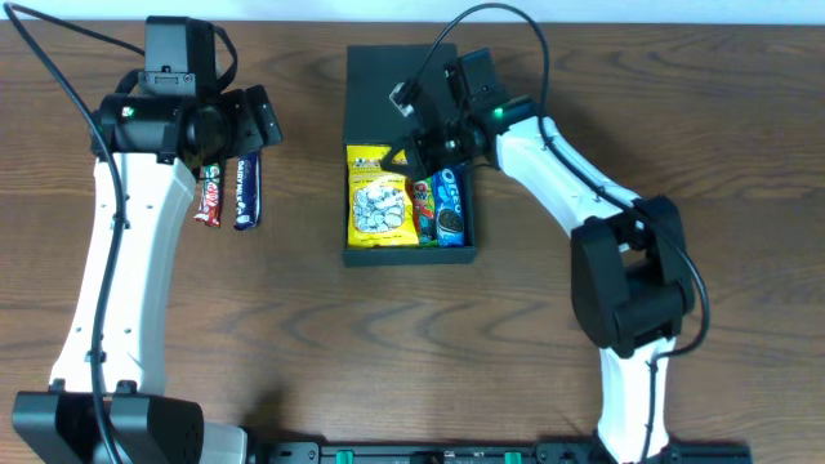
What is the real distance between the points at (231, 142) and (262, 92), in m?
0.075
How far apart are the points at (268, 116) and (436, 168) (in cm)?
24.1
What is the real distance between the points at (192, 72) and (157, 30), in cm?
4.4
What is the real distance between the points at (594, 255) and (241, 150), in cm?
39.0
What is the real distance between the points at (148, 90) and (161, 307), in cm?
19.7
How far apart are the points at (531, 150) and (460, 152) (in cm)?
16.9
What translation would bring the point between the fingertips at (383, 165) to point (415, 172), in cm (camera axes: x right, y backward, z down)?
4.7, 8.2, 1.8
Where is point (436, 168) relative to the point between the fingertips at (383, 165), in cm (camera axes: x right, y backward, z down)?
7.5, 7.0, 1.1
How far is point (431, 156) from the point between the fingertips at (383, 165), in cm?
10.4
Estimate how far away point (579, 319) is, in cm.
57.6
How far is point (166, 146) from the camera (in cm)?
45.4
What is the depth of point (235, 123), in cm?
64.4
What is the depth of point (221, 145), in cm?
59.5
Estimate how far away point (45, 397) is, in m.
0.387
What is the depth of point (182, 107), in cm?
46.7
